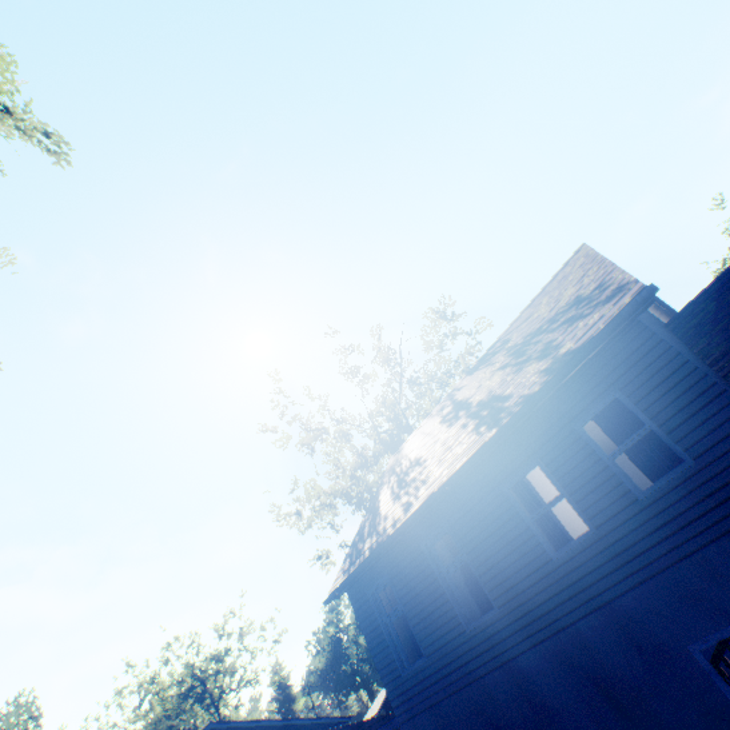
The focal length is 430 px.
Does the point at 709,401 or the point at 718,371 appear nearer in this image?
the point at 709,401

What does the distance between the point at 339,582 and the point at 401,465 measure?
4.74 metres

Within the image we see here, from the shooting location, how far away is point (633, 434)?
23.7 ft

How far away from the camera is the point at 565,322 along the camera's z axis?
9650mm

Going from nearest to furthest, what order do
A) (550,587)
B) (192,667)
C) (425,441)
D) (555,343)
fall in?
1. (550,587)
2. (555,343)
3. (425,441)
4. (192,667)

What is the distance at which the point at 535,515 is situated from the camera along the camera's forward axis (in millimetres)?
8376

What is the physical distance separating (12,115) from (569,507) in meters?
15.8

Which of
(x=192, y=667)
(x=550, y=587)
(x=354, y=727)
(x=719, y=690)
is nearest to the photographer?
(x=719, y=690)

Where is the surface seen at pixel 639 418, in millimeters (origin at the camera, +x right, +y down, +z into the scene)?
(4684, 922, 7184)

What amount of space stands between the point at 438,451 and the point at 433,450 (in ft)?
2.21

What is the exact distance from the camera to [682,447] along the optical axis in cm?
673

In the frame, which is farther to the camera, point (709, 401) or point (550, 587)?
point (550, 587)

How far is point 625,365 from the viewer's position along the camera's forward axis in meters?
7.48

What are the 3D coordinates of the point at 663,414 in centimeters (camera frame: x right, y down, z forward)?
(495, 83, 697)

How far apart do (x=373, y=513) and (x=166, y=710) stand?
60091 millimetres

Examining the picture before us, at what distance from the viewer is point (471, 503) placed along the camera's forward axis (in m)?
9.46

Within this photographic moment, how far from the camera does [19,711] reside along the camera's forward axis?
250 ft

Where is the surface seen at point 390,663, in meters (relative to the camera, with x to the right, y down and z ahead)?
(0.65, 7.54, 10.71)

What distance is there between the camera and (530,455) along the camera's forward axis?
8.58 m

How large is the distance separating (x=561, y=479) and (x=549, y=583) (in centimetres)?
198

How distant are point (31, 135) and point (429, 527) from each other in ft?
40.9

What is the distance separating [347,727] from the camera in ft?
65.5

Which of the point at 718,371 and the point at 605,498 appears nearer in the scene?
the point at 605,498
